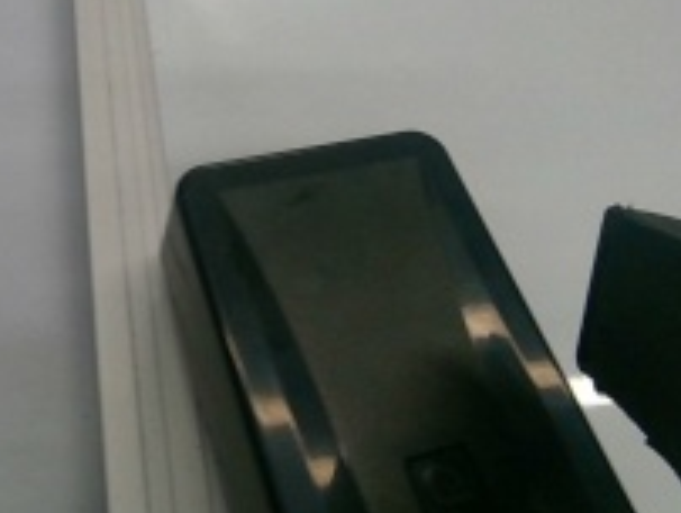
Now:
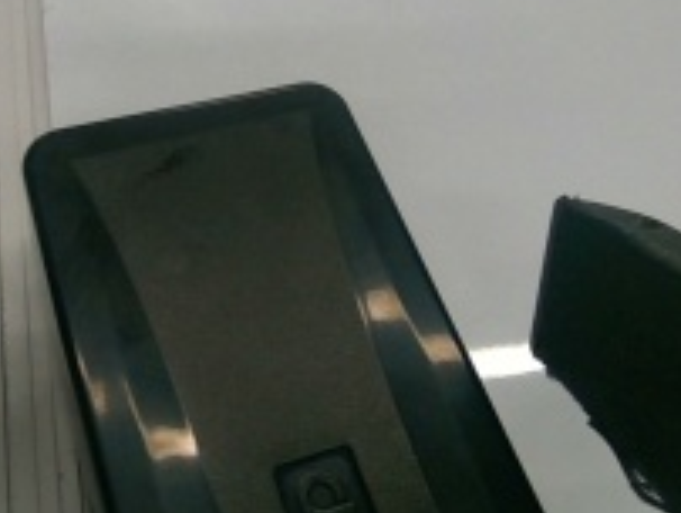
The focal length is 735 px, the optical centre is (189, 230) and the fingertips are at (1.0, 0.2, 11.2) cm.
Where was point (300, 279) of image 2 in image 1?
[417, 300]
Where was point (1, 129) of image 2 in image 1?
[121, 159]
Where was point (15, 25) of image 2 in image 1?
[128, 65]
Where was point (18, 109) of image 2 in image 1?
[135, 141]
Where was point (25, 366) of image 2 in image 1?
[154, 371]
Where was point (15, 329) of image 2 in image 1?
[145, 337]
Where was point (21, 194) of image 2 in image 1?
[149, 217]
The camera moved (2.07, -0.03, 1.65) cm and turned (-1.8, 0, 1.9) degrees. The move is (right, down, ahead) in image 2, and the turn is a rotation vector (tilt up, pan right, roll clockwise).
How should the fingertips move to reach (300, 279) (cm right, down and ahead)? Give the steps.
Match in image 1: (417, 300)
Lens distortion: small
Without the rotation = (417, 300) rotated by (1.8, 0, -1.9) degrees = (418, 269)
Parallax in x = 418 - 300 = 118 px
Pixels from centre = 418 - 189 = 229 px
Depth = (focal length · move right - pixels from centre · move ahead) / parallax = (735 · 2.07 - 229 · 1.65) / 118 = (1521.45 - 377.85) / 118 = 1143.6 / 118 = 9.7 cm
Right of the camera = (x - centre x) · depth / focal length = (300 - 189) · 9.7 / 735 = 1.5 cm
Down from the camera = (y - centre y) · depth / focal length = (279 - 230) · 9.7 / 735 = 0.6 cm
Offset = (right, down, depth) - fingertips = (1.5, 0.6, 9.7) - (1.0, 0.2, 11.2) = (0.5, 0.4, -1.5) cm
Between the fingers? yes
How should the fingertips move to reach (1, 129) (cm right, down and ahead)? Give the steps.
Match in image 1: (121, 159)
Lens distortion: small
Without the rotation = (121, 159) rotated by (1.8, 0, -1.9) degrees = (118, 138)
Parallax in x = 118 - 1 = 117 px
Pixels from centre = 118 - 189 = -71 px
Depth = (focal length · move right - pixels from centre · move ahead) / parallax = (735 · 2.07 - (-71) · 1.65) / 117 = (1521.45 - (-117.15)) / 117 = 1638.6 / 117 = 14.0 cm
Right of the camera = (x - centre x) · depth / focal length = (1 - 189) · 14.0 / 735 = -3.6 cm
Down from the camera = (y - centre y) · depth / focal length = (129 - 230) · 14.0 / 735 = -1.9 cm
Offset = (right, down, depth) - fingertips = (-3.6, -1.9, 14.0) - (1.0, 0.2, 11.2) = (-4.6, -2.1, 2.8) cm
Between the fingers? no
